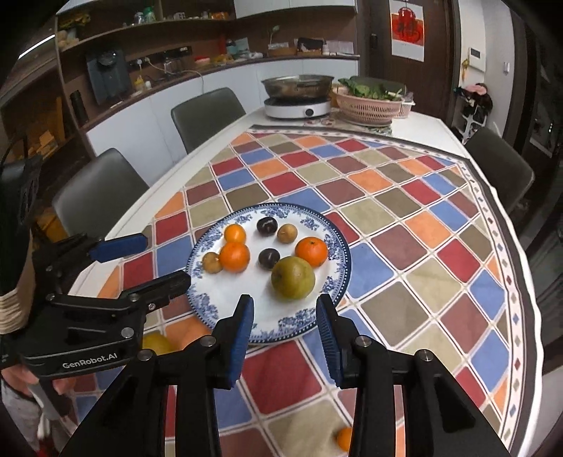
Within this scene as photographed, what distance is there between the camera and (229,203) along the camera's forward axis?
0.384 m

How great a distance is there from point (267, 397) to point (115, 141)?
107.5cm

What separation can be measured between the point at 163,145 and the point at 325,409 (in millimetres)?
1236

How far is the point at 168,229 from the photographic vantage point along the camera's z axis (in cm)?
35.7

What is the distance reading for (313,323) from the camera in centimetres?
21.3

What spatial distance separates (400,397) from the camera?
15.6 centimetres

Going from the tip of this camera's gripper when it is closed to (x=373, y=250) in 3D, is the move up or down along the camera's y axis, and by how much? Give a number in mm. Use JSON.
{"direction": "up", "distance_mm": 25}

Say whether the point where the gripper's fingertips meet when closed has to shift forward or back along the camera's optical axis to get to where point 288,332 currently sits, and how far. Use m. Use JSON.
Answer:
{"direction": "forward", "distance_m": 0.081}

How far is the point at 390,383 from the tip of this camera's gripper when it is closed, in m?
0.082

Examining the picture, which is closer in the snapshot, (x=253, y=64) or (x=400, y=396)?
(x=400, y=396)

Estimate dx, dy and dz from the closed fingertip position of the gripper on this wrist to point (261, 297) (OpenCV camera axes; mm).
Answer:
(-28, 29, 123)

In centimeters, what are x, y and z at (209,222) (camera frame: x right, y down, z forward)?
(-12.9, -3.4, 35.5)

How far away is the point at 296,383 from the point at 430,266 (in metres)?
0.231

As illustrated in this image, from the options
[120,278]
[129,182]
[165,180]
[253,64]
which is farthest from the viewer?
[253,64]

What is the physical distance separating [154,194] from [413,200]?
0.566 metres

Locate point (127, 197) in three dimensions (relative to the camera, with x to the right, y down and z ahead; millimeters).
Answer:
(-610, -176, 671)

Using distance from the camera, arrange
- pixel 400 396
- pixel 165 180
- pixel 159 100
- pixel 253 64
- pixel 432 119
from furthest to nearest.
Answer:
pixel 253 64 > pixel 159 100 > pixel 432 119 > pixel 165 180 > pixel 400 396

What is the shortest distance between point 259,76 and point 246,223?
188.8 cm

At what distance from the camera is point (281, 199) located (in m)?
0.373

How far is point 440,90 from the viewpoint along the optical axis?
1314 mm

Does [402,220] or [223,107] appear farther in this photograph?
[223,107]

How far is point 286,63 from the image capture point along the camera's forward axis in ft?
4.522

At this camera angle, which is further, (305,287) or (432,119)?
(432,119)

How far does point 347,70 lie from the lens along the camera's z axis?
1290mm

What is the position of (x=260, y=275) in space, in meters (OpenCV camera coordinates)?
(-0.031, 0.043, 0.273)

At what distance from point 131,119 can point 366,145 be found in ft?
3.309

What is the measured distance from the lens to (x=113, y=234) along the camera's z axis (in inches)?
14.61
